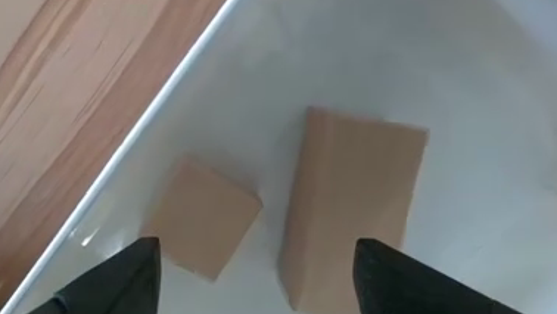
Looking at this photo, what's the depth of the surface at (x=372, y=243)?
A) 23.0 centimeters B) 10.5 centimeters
B) 10.5 centimeters
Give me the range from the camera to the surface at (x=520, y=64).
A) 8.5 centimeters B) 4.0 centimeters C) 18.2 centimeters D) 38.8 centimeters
C) 18.2 centimeters
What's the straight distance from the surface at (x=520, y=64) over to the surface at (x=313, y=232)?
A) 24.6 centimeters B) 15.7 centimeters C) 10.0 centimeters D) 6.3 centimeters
C) 10.0 centimeters
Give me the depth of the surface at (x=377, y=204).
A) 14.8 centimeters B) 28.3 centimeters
A) 14.8 centimeters
